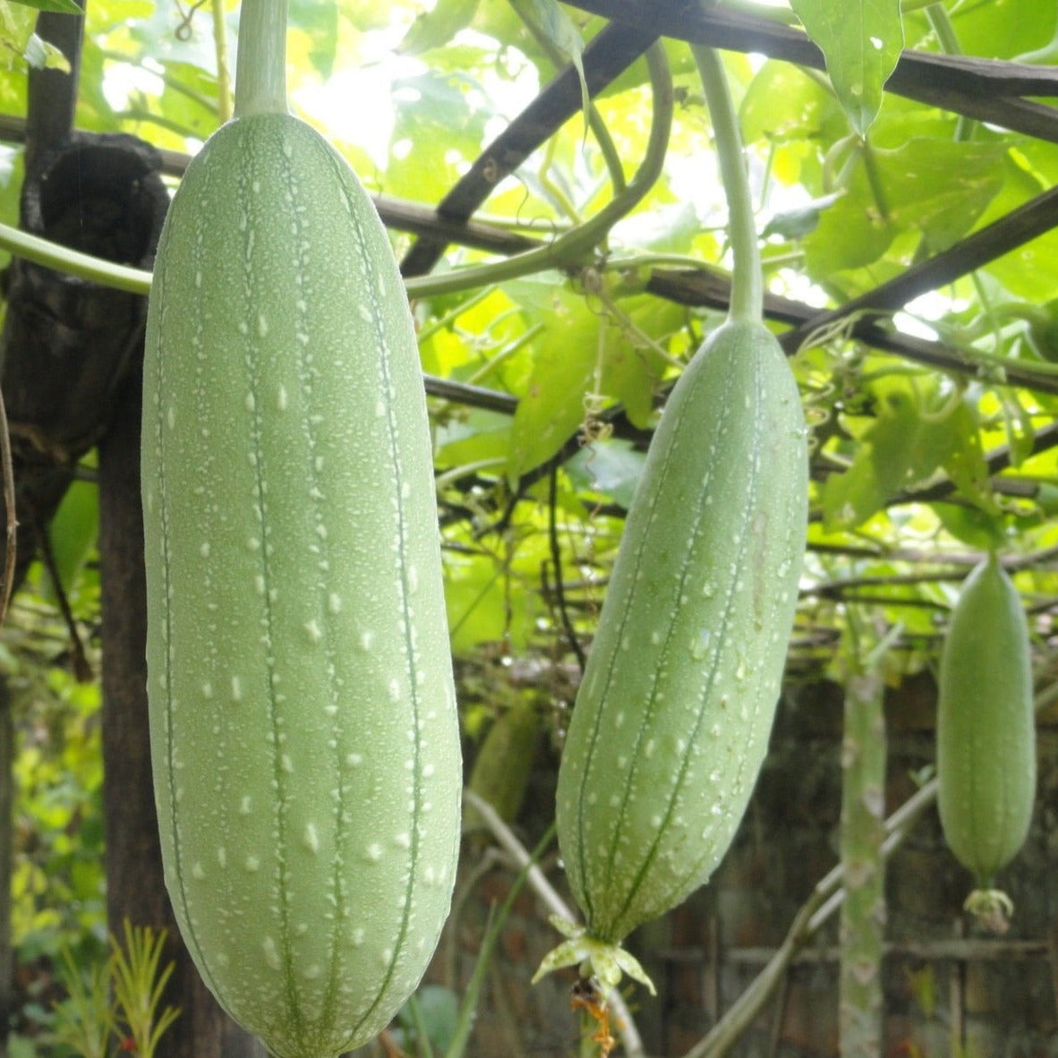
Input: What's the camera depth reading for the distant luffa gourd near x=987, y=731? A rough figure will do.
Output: ~1156 millimeters.
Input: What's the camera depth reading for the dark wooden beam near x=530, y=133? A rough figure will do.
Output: ~820 millimeters.
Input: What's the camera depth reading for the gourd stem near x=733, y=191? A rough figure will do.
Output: ~783 millimeters.
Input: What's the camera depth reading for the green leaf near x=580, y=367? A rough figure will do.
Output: ~1041 millimeters.
